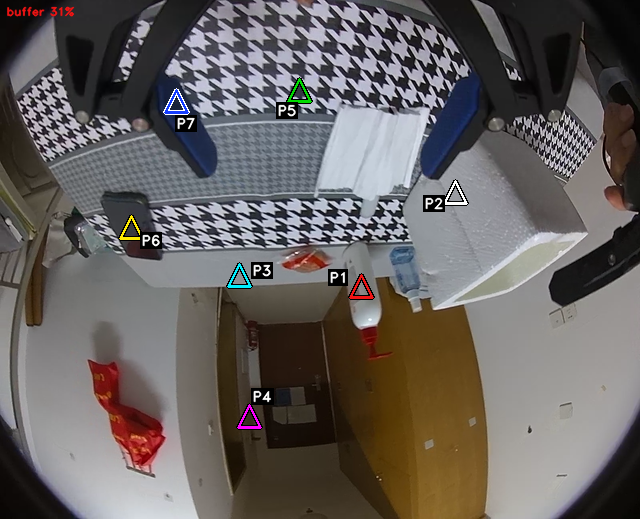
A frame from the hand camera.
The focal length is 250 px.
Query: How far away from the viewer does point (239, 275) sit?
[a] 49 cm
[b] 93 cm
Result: [a] 49 cm
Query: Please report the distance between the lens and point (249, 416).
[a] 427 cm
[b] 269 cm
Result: [b] 269 cm
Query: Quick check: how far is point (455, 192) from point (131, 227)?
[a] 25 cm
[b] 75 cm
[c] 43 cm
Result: [c] 43 cm
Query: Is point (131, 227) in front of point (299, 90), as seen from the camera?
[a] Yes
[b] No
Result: [b] No
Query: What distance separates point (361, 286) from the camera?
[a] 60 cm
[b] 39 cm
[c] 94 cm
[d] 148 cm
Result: [b] 39 cm
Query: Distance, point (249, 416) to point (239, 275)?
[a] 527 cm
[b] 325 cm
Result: [b] 325 cm
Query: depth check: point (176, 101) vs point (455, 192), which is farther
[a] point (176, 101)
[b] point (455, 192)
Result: [b] point (455, 192)
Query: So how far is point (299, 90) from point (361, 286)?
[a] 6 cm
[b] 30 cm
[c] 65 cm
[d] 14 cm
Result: [b] 30 cm
